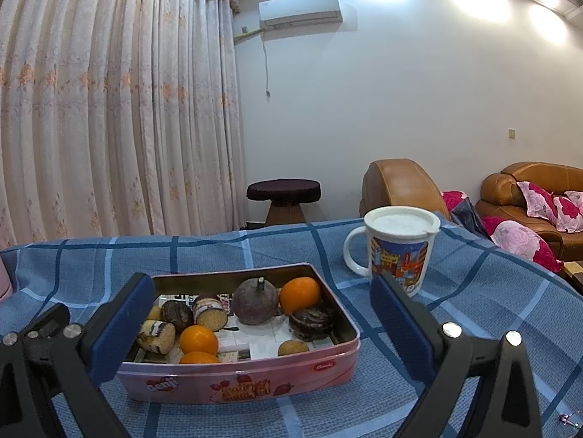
How wide should I open the fingers to get around the dark purple round fruit located at column 256, row 302 (centimetres)? Number only.
5.0
Tell me the distance from the viewpoint to the dark purple round fruit located at column 256, row 302. Report lengths in centimetres. Number only.
25.0
Can you measure the pink rectangular tin located at column 243, row 385 to the white lidded mug located at column 398, row 248 (centimetres)? Number only.
20.9
Can you estimate how far the small tan fruit located at column 292, row 347 is from the stool located at column 284, row 193 (centimetres)? Number only.
185.1
